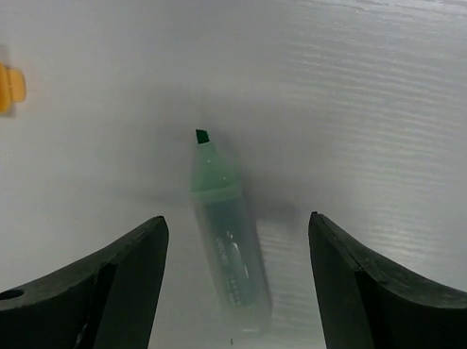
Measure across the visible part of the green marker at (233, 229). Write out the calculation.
Actual size: about 2.5 cm
Endpoints: (203, 237), (254, 225)
Size in the image = sqrt((254 - 203)^2 + (237 - 225)^2) = 52 px
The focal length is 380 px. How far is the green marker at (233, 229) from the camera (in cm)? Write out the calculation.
Distance from the camera = focal length * actual size / size in the image = 380 * 2.5 / 52 = 18.3 cm
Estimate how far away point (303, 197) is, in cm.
17.2
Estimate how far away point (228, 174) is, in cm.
16.5
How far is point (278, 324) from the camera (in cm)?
19.3
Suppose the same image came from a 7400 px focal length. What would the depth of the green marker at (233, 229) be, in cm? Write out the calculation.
Distance from the camera = focal length * actual size / size in the image = 7400 * 2.5 / 52 = 355.8 cm
